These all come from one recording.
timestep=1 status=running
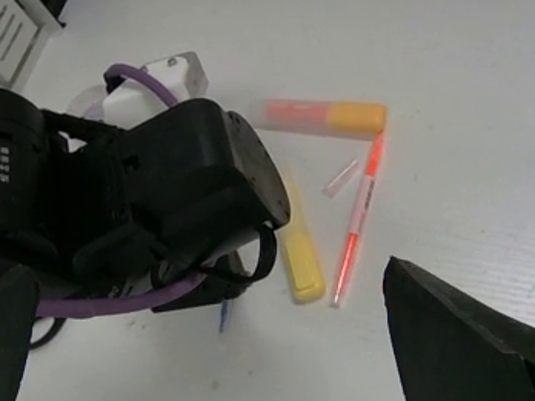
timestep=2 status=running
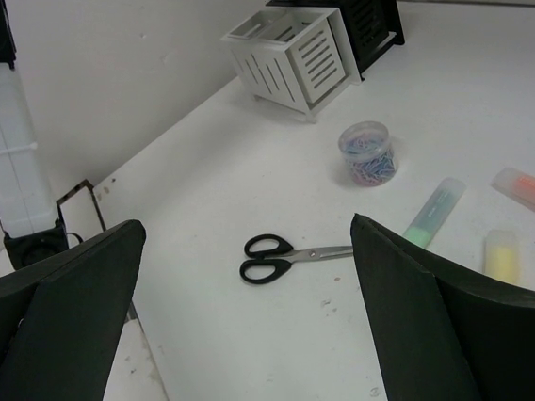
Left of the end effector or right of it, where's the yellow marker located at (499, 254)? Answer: right
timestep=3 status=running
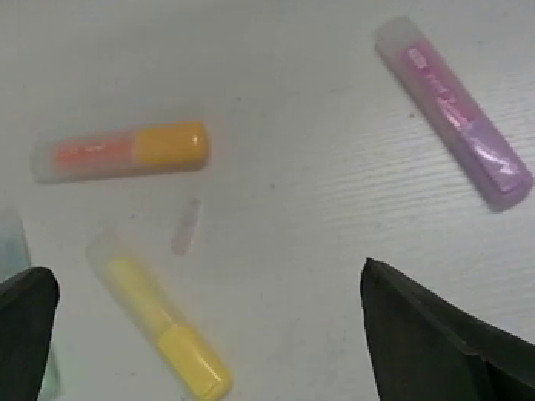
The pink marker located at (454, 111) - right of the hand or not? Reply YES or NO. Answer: YES
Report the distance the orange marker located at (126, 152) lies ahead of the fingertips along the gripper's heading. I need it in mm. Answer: 175 mm
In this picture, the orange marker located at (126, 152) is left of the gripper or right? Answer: left
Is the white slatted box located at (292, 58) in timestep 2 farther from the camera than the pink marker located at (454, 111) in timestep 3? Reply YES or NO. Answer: YES
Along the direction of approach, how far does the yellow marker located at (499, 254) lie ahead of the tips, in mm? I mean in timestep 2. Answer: 70 mm
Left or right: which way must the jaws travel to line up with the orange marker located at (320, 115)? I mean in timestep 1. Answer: right
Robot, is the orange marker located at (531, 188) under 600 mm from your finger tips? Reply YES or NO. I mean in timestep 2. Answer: YES
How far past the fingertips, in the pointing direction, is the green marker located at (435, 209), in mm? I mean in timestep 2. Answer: 130 mm
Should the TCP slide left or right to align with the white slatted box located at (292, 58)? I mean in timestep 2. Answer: right
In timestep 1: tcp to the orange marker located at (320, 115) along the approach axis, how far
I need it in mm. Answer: 285 mm
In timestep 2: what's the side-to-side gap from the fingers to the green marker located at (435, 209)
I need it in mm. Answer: right by 181 mm
